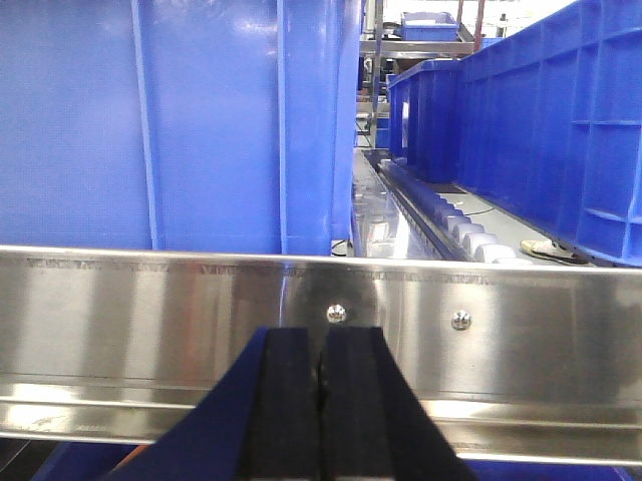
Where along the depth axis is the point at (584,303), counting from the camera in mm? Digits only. 237
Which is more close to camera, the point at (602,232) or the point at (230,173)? point at (230,173)
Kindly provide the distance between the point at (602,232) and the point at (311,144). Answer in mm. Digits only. 177
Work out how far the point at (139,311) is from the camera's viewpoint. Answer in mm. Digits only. 257
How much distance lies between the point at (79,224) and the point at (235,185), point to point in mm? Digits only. 82
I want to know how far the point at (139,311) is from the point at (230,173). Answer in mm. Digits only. 86
